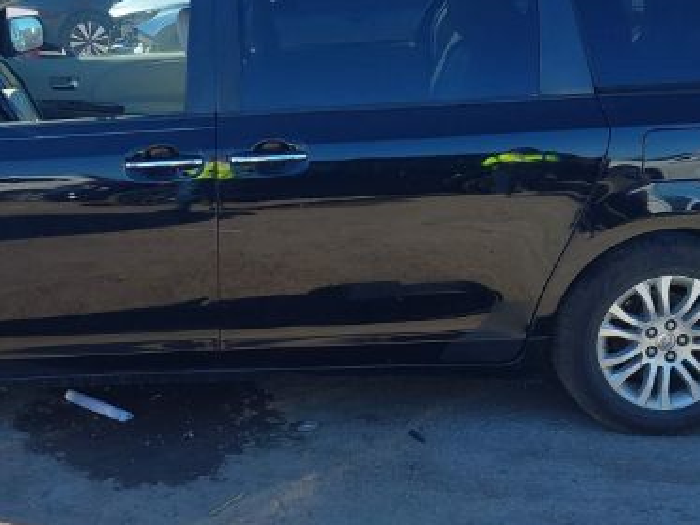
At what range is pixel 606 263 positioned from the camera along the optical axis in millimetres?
4497

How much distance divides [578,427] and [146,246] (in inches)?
70.8

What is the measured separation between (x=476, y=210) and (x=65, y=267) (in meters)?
1.46

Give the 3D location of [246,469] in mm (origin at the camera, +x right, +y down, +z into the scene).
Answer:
(-370, 733, 4309)

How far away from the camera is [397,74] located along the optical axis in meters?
4.34

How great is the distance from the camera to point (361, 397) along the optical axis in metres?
4.95

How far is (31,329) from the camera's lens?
4318mm

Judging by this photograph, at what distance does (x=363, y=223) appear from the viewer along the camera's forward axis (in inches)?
169

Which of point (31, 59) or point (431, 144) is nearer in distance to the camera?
point (431, 144)

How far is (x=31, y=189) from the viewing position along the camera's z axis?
417cm

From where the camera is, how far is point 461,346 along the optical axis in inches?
177

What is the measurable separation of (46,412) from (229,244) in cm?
114

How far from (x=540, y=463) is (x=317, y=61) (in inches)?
64.8

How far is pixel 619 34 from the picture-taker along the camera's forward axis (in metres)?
4.46

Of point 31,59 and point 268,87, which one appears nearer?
point 268,87

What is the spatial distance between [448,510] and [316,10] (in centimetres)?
181

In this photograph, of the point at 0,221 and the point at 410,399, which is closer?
the point at 0,221

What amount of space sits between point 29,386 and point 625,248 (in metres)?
2.38

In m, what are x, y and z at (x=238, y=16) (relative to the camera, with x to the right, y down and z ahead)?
(-0.39, -0.87, 4.27)

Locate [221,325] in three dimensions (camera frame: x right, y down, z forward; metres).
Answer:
(-0.46, 0.23, 4.36)

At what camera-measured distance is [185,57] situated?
431 cm
